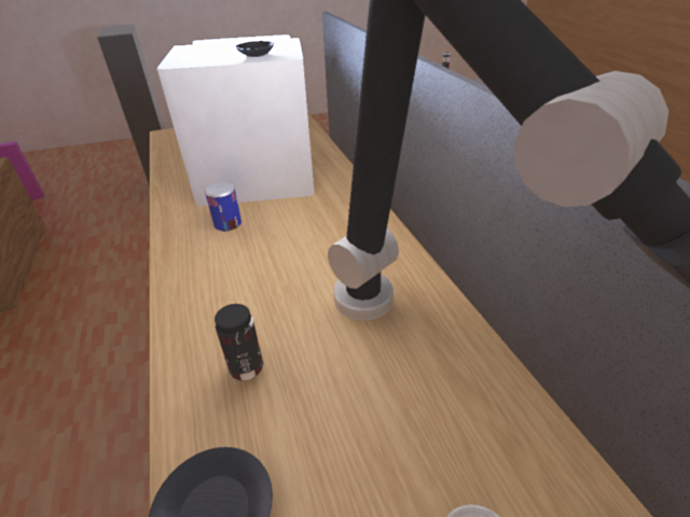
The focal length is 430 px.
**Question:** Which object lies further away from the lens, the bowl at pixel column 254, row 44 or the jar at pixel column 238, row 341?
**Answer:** the bowl

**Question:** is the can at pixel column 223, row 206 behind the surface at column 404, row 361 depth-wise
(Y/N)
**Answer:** Y

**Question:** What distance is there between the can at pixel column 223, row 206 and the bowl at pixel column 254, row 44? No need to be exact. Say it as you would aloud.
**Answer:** forty-two centimetres

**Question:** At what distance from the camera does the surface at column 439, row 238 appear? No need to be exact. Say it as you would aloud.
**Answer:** one hundred nineteen centimetres

